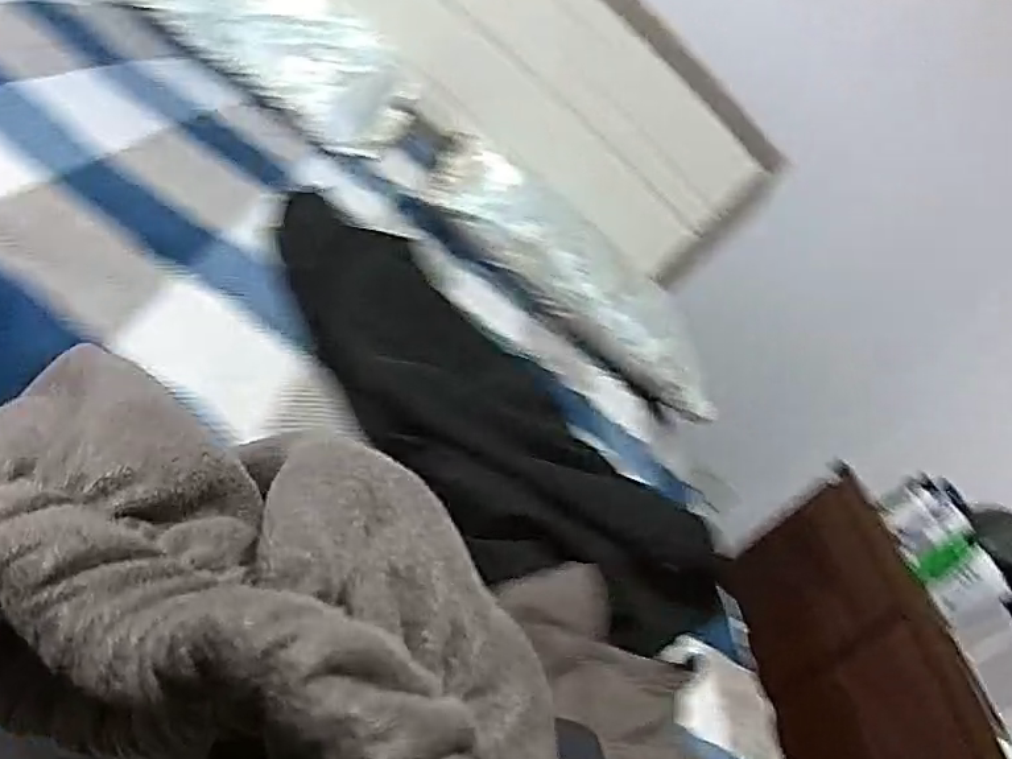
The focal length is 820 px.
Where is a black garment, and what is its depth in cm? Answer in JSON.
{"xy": [470, 416], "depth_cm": 75.9}
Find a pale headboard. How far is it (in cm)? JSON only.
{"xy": [536, 52], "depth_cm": 156.7}
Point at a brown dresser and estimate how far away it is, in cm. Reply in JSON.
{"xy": [887, 725], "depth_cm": 107.9}
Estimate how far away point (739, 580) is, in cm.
154.7
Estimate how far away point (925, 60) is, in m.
1.486
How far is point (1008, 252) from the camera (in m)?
1.743
